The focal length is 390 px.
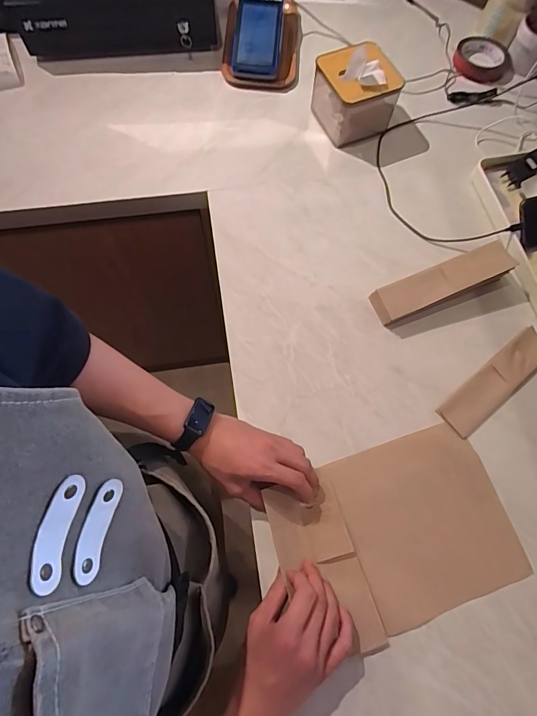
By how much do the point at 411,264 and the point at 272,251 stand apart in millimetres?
213

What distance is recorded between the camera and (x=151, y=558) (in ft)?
1.009

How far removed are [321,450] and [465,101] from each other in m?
0.691

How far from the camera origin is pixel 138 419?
41.8 centimetres

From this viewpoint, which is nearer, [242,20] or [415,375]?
[415,375]

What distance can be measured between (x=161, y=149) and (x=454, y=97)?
540 millimetres

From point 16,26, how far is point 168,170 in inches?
15.26

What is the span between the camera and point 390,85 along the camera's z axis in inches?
23.82

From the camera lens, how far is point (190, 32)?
70.3 cm

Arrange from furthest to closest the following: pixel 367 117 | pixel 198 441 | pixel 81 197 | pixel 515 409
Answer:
pixel 367 117
pixel 81 197
pixel 515 409
pixel 198 441

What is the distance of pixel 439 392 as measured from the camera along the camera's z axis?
543mm

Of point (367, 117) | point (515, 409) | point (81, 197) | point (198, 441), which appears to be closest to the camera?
point (198, 441)

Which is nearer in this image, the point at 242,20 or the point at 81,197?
the point at 81,197

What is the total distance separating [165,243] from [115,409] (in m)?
0.411

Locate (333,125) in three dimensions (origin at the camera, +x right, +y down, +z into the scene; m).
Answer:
(0.108, -0.388, 0.654)

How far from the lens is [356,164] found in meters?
0.663

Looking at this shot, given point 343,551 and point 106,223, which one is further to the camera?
point 106,223

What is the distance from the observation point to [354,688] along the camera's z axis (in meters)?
0.433

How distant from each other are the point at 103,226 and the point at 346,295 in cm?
43.3

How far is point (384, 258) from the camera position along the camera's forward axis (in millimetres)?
604

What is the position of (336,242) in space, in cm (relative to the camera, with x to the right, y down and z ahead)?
(10.7, -18.1, 61.4)

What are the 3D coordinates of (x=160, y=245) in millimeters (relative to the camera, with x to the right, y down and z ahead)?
(-198, -207, 718)

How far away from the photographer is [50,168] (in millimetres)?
641
